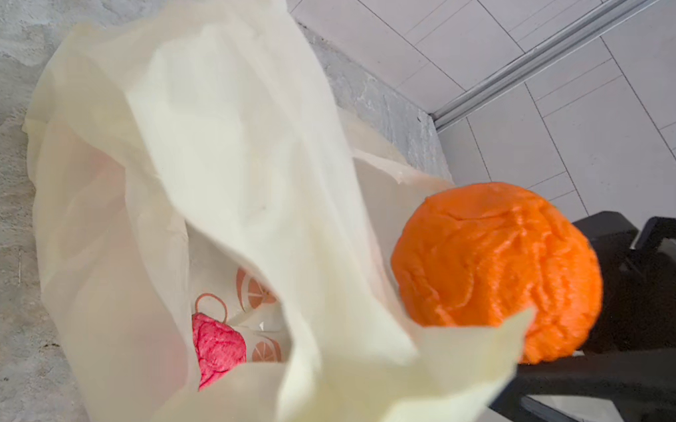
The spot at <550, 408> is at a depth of 18 cm.
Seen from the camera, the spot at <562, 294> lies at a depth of 17 cm.
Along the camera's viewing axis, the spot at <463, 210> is 19 cm out.
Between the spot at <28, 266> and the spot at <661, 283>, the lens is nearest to the spot at <661, 283>.
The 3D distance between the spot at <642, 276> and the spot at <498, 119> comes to 86 cm.
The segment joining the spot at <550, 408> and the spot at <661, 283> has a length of 7 cm.
